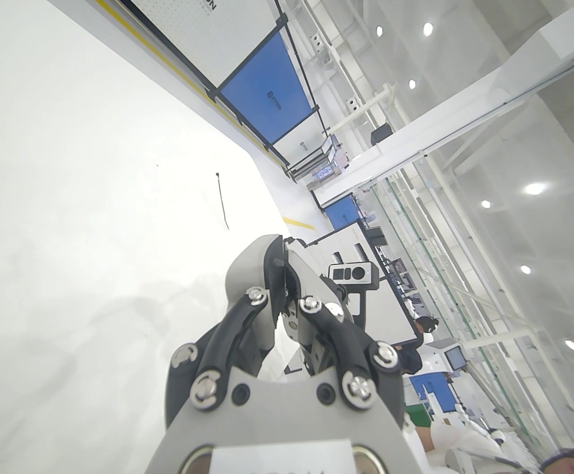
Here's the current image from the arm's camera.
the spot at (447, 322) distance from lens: 432.3 cm
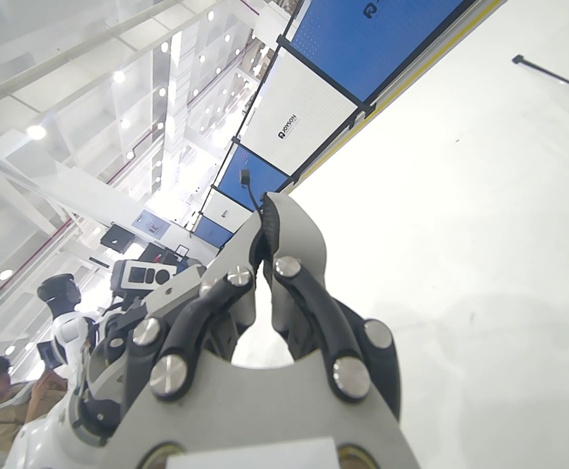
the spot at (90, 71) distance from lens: 478.5 cm
